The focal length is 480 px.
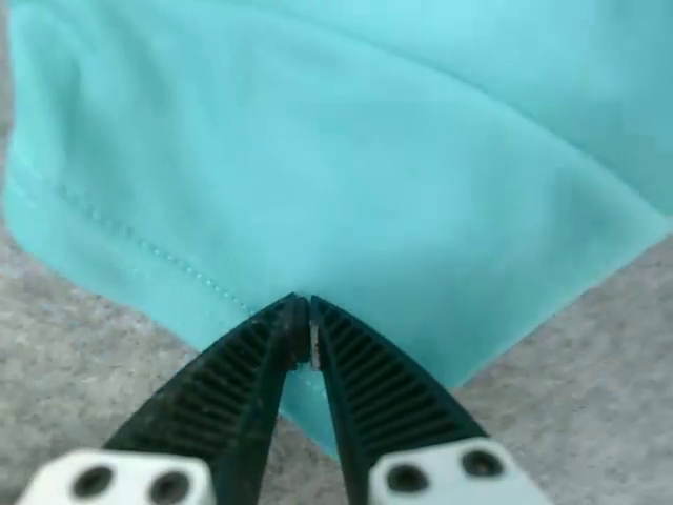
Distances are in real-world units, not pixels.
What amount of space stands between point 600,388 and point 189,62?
0.141 m

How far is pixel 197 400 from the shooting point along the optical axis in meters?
0.092

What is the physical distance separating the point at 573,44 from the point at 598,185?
3.3 centimetres

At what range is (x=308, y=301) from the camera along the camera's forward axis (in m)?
0.122

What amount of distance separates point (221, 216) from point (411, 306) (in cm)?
5.3

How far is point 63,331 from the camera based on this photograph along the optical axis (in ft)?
0.386

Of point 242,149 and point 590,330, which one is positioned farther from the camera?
point 590,330

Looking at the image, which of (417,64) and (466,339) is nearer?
(417,64)

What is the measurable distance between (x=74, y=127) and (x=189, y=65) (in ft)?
0.091

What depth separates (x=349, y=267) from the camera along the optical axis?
11.9cm

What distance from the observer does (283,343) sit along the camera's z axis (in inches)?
4.41

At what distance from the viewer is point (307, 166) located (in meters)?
0.110

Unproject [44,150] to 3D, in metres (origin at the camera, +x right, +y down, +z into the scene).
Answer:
(-0.060, -0.020, 0.101)

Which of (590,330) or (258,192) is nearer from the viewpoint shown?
(258,192)

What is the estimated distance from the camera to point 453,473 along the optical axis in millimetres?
74

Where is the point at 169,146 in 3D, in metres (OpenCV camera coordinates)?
(-0.036, -0.022, 0.106)

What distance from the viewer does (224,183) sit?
11.0 centimetres

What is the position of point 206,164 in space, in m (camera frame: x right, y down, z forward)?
(-0.028, -0.019, 0.108)

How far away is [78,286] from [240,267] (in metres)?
0.038

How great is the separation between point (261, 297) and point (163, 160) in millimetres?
40

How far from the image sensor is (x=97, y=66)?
0.322 ft
